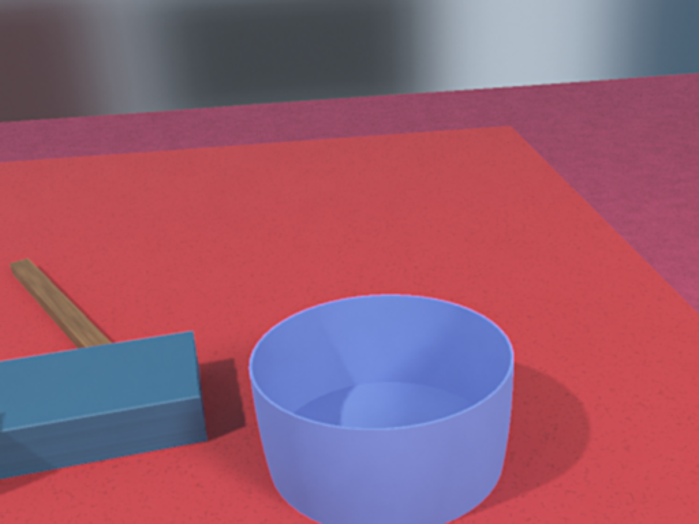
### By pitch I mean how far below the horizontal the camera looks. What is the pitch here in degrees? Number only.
23

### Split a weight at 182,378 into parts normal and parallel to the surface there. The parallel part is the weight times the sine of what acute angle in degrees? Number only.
0

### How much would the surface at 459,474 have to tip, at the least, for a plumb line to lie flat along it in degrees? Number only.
4

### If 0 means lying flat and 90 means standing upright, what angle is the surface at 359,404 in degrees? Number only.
0

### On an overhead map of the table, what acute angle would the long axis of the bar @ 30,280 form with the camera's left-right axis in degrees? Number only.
54

